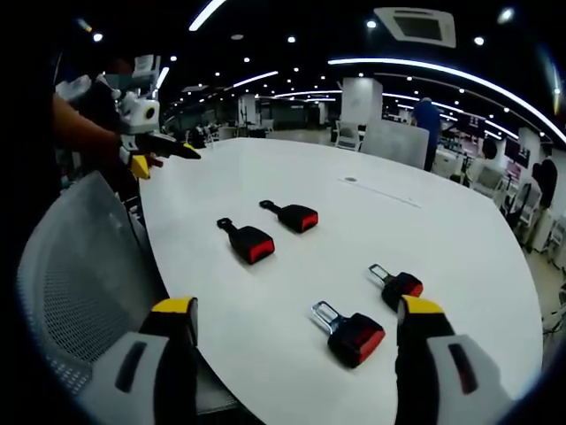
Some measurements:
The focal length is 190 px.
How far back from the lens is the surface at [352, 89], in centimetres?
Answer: I'd estimate 416.2 cm.
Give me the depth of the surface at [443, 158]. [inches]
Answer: I'd say 69.3 in.
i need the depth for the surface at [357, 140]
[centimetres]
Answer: 265.6 cm.
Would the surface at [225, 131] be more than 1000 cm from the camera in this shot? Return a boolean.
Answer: false
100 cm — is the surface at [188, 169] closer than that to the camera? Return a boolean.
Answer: true
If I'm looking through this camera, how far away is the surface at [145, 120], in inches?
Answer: 9.0 in, roughly.
